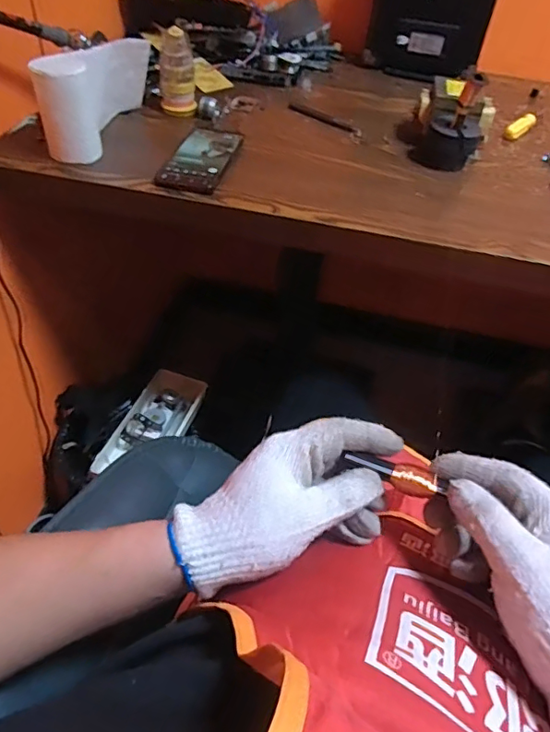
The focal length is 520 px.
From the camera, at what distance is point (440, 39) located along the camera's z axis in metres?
0.90

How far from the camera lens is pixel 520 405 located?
119.5cm

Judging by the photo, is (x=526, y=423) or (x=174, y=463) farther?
(x=526, y=423)

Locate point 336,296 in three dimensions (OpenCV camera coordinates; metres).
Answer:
(0.140, -0.159, 1.194)

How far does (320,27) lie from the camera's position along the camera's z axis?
3.036 ft

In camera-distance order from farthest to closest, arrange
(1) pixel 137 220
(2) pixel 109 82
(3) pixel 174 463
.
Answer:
(1) pixel 137 220
(2) pixel 109 82
(3) pixel 174 463

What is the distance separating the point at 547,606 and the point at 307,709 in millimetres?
163

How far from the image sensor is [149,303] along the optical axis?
1.21 metres

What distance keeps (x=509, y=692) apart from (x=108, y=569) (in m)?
0.25

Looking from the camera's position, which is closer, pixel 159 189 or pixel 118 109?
pixel 159 189

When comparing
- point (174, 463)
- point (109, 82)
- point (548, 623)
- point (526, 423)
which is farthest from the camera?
point (526, 423)

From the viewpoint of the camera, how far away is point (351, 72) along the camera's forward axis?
0.95 meters

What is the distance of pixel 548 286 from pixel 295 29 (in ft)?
2.30

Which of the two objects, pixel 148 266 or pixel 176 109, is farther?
pixel 148 266

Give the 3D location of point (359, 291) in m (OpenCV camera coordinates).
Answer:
(0.191, -0.168, 1.183)

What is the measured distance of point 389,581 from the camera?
1.126 feet

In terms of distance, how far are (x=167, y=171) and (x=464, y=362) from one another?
0.88 meters

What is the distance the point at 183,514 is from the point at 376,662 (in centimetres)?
14.9

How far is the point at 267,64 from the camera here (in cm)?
89.1

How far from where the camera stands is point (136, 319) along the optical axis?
1.20 meters

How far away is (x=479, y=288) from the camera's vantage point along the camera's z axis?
1.14m

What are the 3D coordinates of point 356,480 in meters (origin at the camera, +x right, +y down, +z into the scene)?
(0.056, 0.079, 0.359)

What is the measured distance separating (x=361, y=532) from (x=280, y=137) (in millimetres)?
555
